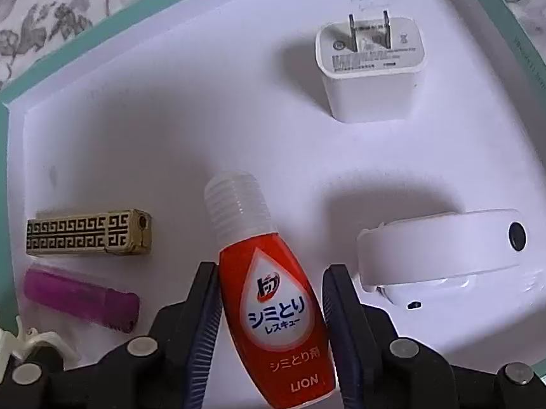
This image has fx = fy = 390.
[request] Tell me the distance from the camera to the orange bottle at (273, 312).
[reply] 0.102 m
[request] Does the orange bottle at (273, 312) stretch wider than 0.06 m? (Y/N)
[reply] N
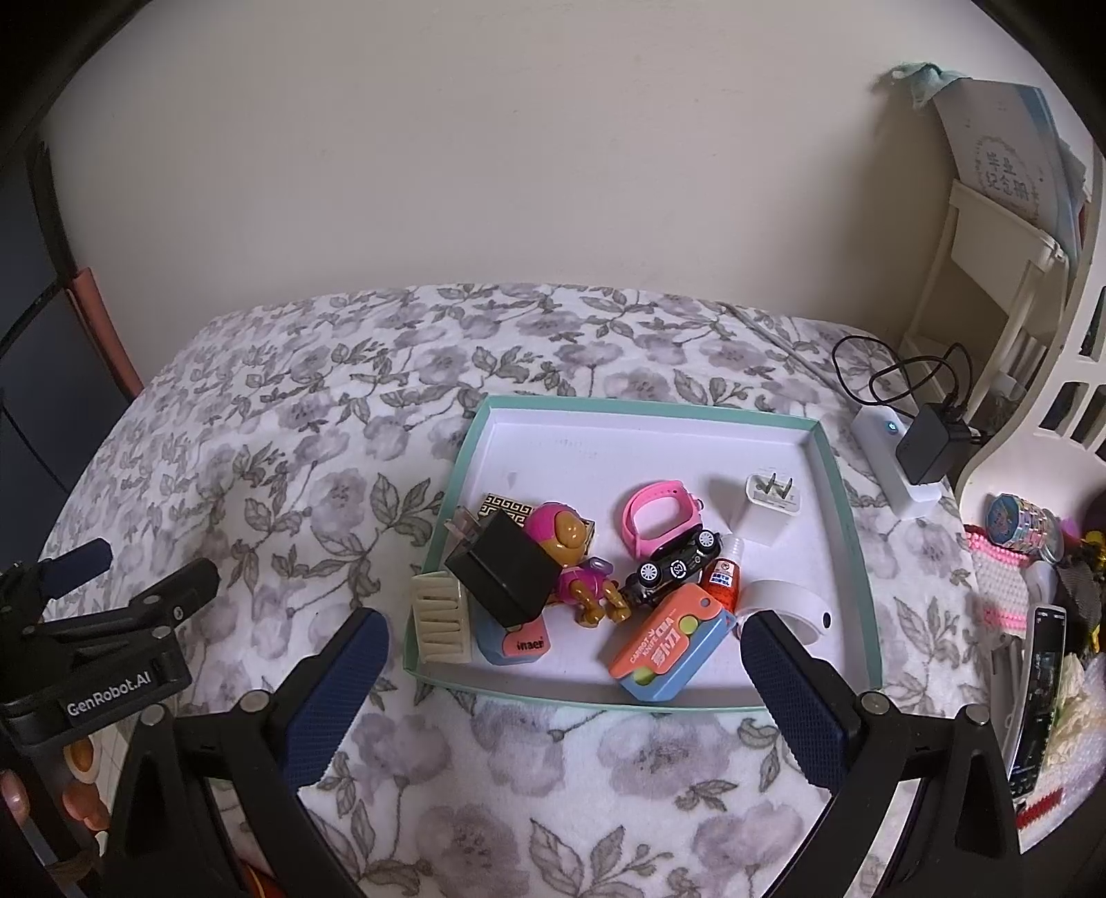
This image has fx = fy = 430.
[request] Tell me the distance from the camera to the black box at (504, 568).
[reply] 0.209 m
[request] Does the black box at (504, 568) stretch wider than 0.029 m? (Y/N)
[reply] Y
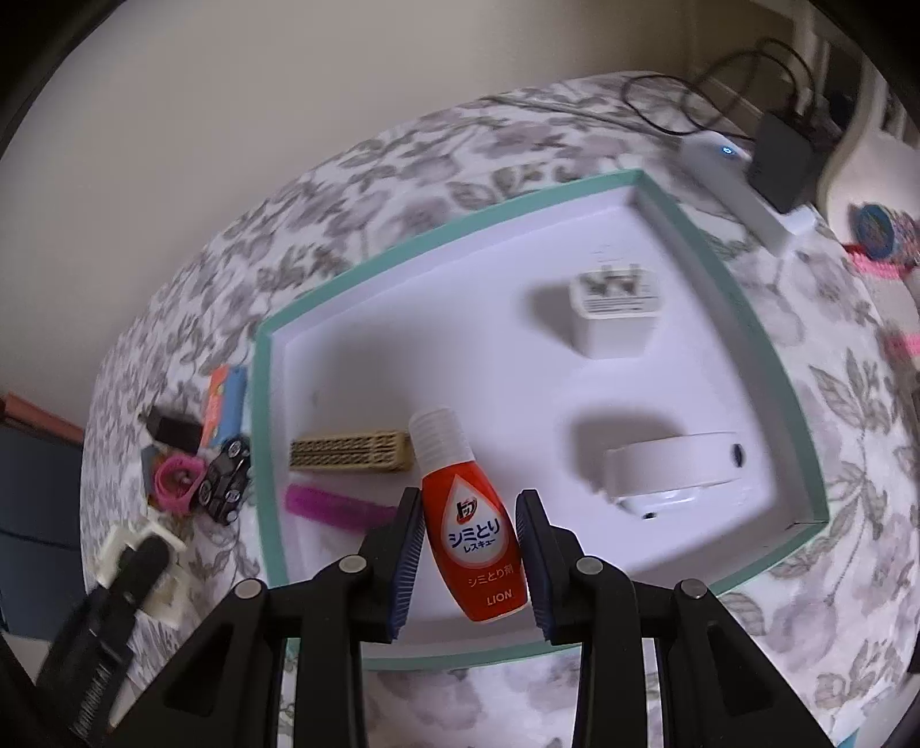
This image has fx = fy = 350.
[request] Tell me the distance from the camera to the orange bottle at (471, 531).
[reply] 0.102 m
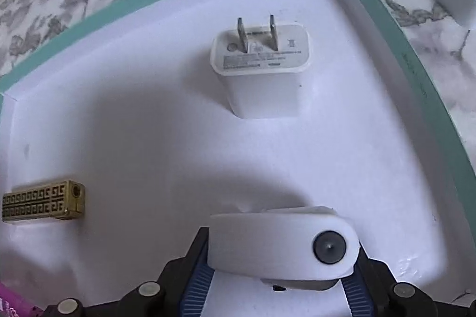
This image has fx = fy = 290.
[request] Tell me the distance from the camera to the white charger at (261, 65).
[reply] 0.108 m
